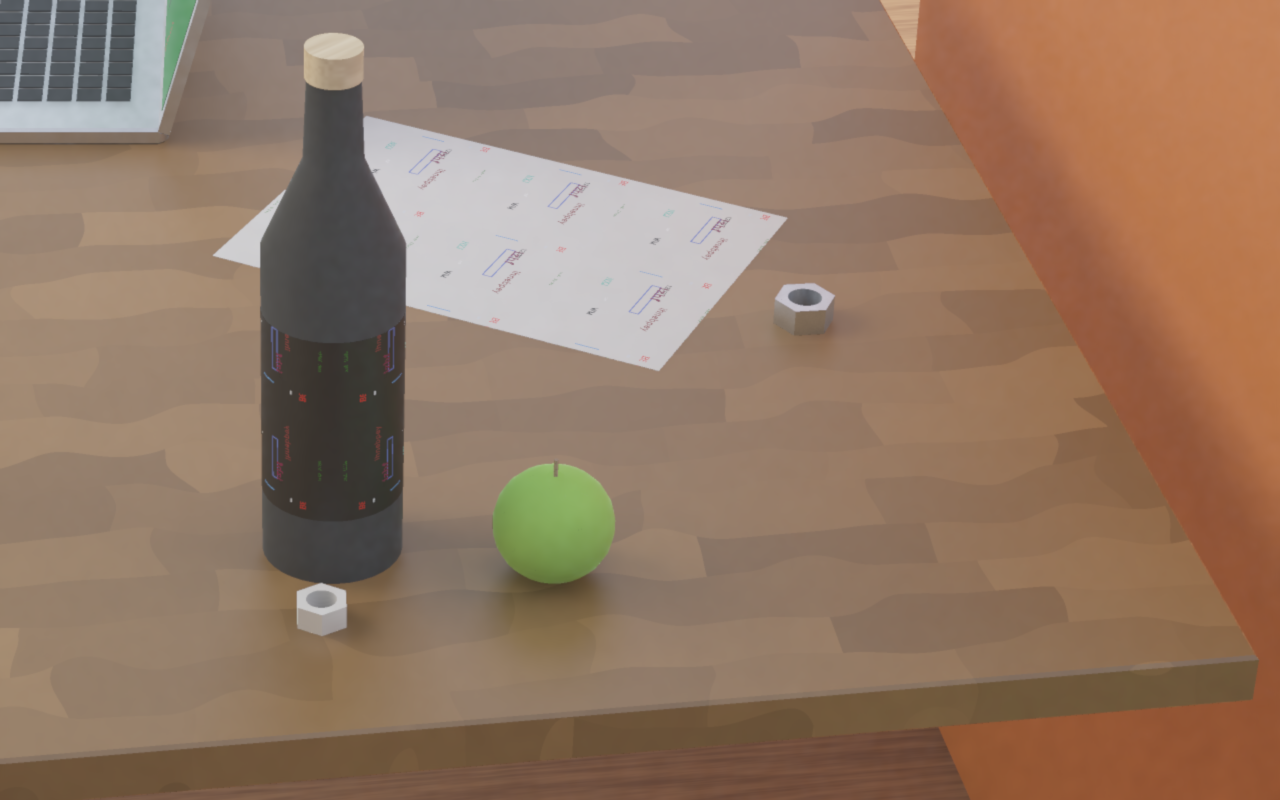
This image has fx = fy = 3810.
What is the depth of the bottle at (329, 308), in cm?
197.1
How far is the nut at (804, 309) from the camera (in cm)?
232.5
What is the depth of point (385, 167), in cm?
244.1
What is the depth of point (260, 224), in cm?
237.0
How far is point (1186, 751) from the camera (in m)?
2.451
